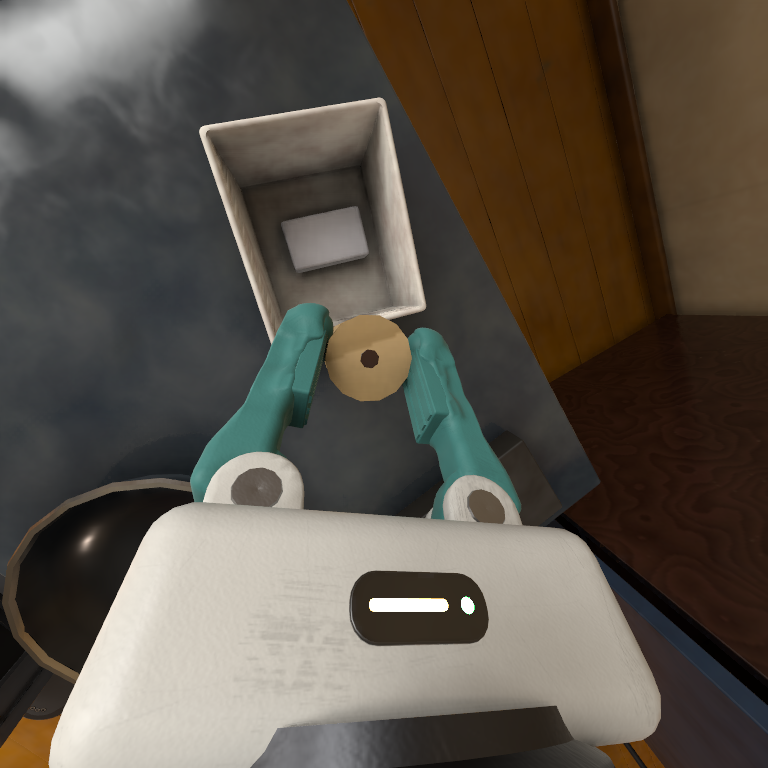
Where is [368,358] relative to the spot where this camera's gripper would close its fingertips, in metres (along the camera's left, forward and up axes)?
(-0.001, -0.013, -0.007)

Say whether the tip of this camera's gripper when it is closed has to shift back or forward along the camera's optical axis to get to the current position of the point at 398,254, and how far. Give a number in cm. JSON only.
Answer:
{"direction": "forward", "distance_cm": 6.7}

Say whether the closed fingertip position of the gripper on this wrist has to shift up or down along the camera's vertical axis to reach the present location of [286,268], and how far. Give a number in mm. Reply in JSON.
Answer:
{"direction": "up", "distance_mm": 63}

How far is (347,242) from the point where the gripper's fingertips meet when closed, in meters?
0.114

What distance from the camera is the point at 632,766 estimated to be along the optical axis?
1418mm

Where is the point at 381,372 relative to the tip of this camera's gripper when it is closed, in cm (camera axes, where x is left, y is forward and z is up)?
(-0.6, -1.1, -1.2)

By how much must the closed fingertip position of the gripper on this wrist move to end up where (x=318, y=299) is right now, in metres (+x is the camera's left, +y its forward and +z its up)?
(0.040, 0.105, 0.044)

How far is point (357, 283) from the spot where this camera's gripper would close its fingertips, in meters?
0.122

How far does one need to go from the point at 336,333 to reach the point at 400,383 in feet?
0.092

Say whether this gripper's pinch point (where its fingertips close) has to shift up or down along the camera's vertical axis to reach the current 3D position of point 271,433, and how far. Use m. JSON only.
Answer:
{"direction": "down", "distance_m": 0.027}

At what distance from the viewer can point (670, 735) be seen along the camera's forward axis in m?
0.439

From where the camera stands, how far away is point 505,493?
78 millimetres

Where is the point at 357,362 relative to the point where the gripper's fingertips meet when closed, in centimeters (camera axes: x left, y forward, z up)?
(0.2, -1.3, -0.8)

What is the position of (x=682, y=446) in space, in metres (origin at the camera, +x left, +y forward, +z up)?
(-0.460, 0.495, -0.096)

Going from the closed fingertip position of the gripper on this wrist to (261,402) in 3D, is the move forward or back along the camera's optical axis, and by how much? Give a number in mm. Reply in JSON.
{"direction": "back", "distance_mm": 42}

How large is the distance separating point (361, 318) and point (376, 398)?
2.8 centimetres

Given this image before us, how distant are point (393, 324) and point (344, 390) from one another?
28 mm

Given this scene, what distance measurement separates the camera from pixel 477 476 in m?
0.080

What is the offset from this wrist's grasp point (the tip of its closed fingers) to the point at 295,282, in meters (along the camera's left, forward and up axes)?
(0.054, 0.099, 0.054)

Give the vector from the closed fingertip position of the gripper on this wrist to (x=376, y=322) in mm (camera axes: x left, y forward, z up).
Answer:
(-4, -13, 5)
